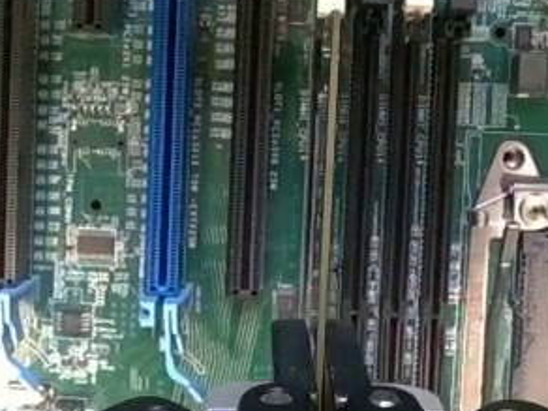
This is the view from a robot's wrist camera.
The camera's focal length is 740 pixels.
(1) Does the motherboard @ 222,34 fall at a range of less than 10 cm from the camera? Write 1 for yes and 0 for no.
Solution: 0
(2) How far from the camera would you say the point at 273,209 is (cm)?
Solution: 19.3 cm
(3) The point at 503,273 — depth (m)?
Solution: 0.194 m
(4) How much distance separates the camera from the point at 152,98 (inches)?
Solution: 7.1 in
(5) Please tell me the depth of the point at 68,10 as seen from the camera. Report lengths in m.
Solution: 0.186 m
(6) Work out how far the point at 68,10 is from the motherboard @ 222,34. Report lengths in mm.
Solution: 41 mm
